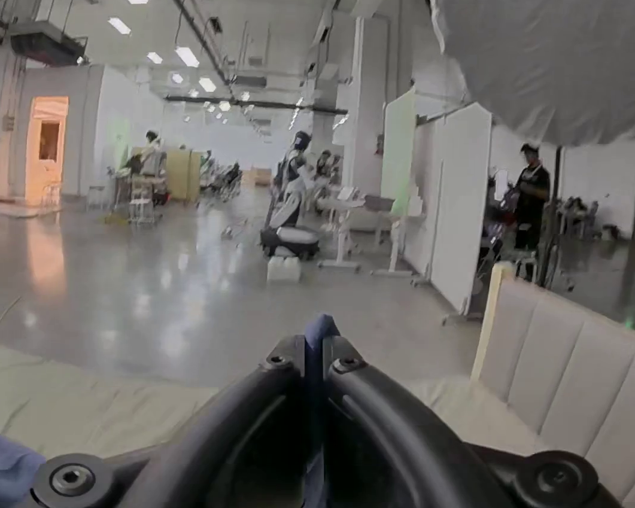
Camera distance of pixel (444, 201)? Looks like 3.09 meters.
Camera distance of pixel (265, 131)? Looks like 6.71 meters.
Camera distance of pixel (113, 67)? Looks like 5.62 meters.
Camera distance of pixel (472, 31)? Looks like 0.70 meters.
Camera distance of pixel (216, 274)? Looks like 3.31 meters.
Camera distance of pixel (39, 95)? Looks like 4.94 meters.
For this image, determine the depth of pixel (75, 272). It's 2.76 meters away.
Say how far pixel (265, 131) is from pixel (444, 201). It comes to 4.76 meters.
